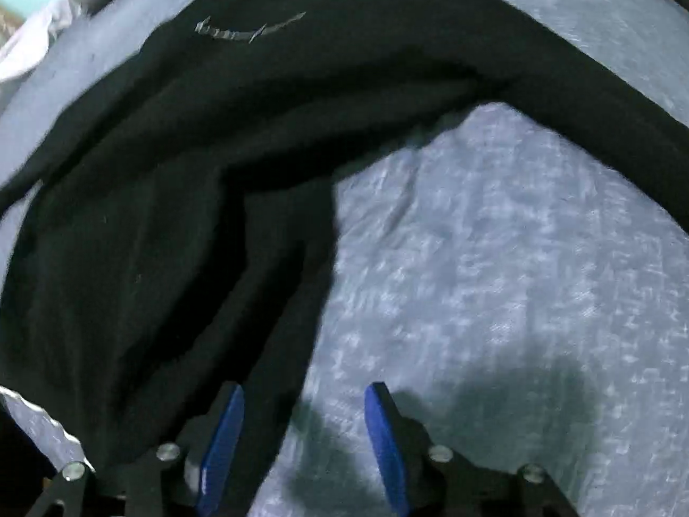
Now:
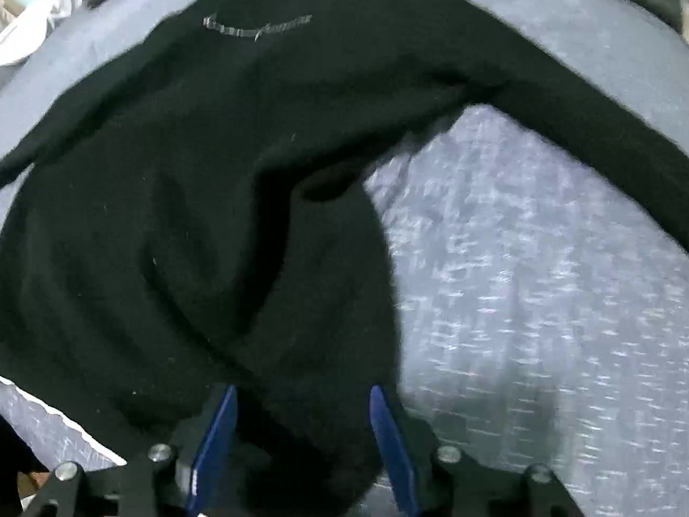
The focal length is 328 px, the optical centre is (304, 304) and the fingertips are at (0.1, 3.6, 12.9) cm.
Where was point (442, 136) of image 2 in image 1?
[452, 139]
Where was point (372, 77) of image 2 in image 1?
[372, 78]
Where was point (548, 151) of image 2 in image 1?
[567, 152]
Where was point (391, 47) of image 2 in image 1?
[389, 40]
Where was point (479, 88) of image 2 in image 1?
[487, 83]
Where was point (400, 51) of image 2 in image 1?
[399, 45]
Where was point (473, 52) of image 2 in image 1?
[478, 41]
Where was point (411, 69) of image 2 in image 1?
[410, 63]
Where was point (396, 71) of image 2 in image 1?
[395, 66]
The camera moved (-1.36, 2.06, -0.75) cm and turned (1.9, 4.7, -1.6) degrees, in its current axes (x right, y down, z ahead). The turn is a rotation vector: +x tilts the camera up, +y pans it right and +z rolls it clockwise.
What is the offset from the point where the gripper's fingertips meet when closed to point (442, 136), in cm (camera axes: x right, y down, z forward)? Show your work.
Match in image 1: (452, 139)
Lens distortion: too large to triangulate
Estimated depth ≈ 19.7 cm
Right of the camera ≈ 9.8 cm
Down from the camera ≈ -12.0 cm
Offset = (right, down, depth) - fingertips = (9.8, -12.0, 19.7) - (0.1, 3.6, 12.9) = (9.7, -15.6, 6.8) cm
Between the fingers? no
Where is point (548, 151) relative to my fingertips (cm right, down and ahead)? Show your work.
Match in image 1: (567, 152)
Lens distortion: too large to triangulate
Estimated depth ≈ 16.9 cm
Right of the camera ≈ 17.8 cm
Down from the camera ≈ -11.2 cm
Offset = (right, down, depth) - fingertips = (17.8, -11.2, 16.9) - (0.1, 3.6, 12.9) = (17.7, -14.8, 4.0) cm
Between the fingers? no
